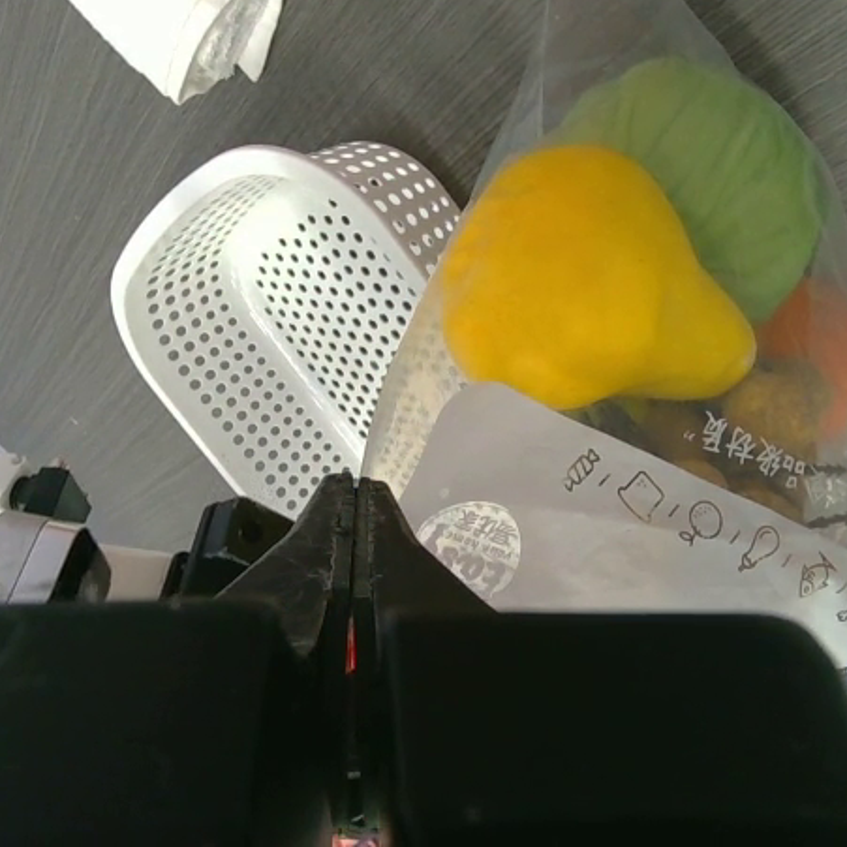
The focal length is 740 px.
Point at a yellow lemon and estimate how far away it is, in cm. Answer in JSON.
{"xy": [585, 284], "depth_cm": 19.9}
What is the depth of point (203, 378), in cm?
48.2
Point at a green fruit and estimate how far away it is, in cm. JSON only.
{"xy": [712, 153], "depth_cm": 22.8}
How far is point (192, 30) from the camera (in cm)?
32.7
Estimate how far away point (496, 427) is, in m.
0.177
